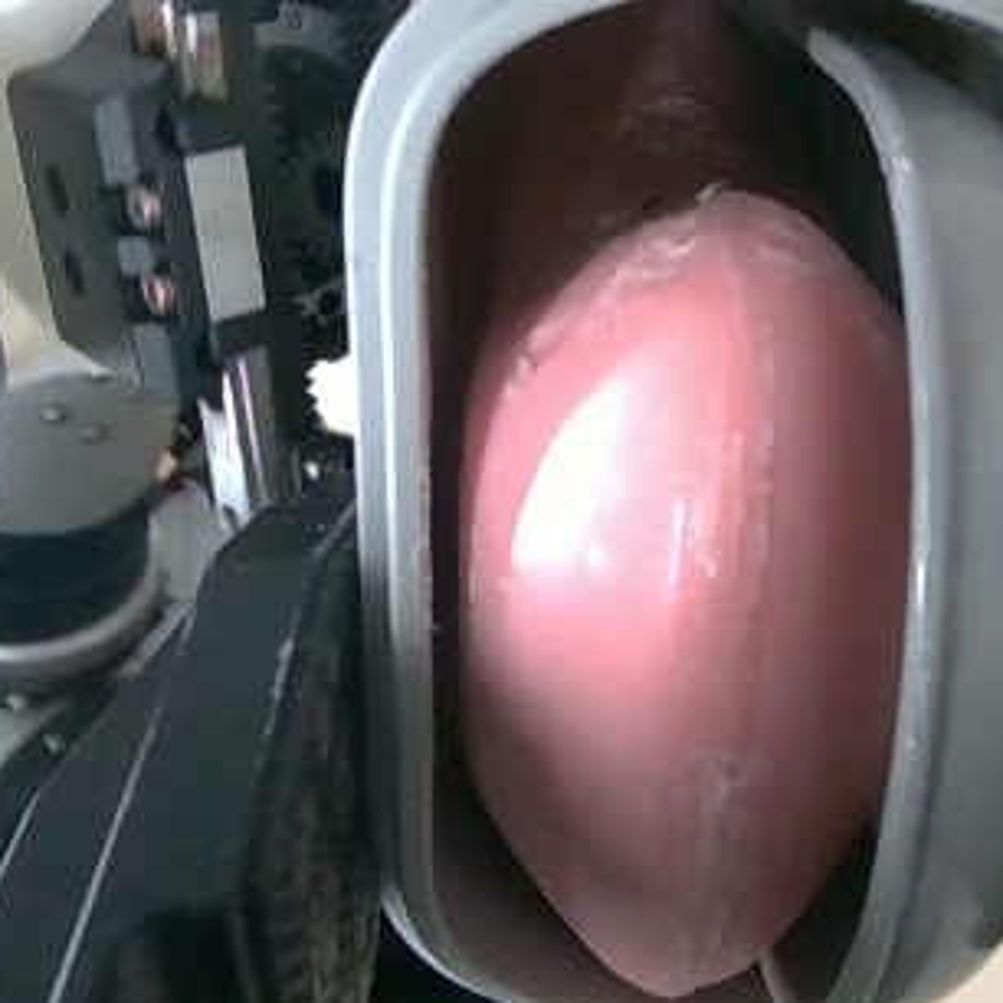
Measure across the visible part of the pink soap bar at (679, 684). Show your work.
Real size: about 4.2 cm
Edge pixels: (669, 998), (695, 198)
Size in the image = sqrt((695 - 669)^2 + (998 - 198)^2) = 800 px
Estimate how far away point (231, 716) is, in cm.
6.2
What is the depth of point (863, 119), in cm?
7.1
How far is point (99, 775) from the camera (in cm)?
6.2
